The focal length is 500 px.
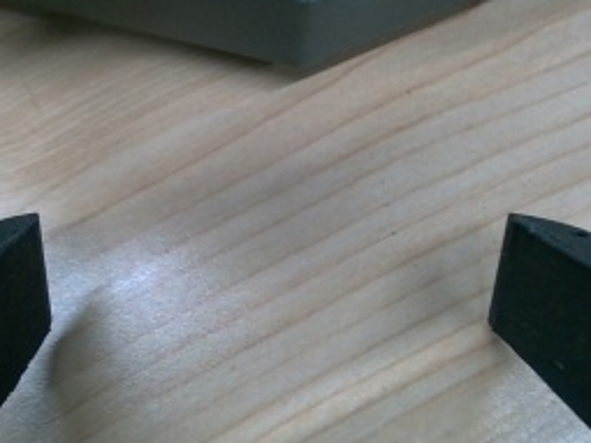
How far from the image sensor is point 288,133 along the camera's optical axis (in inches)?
4.84

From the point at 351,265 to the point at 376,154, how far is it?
0.03m

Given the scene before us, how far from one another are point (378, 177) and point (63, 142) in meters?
0.08

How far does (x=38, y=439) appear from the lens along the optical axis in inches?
3.50

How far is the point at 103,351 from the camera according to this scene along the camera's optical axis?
97 mm

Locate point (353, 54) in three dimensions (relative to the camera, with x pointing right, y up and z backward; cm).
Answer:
(1.5, 4.4, -13.5)

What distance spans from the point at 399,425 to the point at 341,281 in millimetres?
29

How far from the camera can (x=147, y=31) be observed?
11.8 cm

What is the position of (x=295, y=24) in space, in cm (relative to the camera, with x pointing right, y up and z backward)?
(0.0, 4.2, -10.7)

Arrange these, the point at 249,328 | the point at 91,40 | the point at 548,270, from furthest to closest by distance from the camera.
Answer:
the point at 91,40
the point at 249,328
the point at 548,270

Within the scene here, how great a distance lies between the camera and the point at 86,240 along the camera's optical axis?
0.349ft

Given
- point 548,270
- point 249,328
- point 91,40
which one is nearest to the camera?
point 548,270

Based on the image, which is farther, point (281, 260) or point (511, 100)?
point (511, 100)

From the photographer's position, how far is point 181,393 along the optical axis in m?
0.10

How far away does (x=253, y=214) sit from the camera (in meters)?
0.11

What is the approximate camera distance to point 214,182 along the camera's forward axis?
116mm

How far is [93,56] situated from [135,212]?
49mm

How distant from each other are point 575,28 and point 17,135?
0.15 metres

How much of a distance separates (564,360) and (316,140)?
68 millimetres

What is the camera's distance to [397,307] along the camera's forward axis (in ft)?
0.35

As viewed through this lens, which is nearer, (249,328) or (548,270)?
(548,270)

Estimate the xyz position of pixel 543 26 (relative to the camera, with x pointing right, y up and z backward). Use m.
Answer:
(0.066, 0.053, -0.145)

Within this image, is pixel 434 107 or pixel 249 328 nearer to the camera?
pixel 249 328
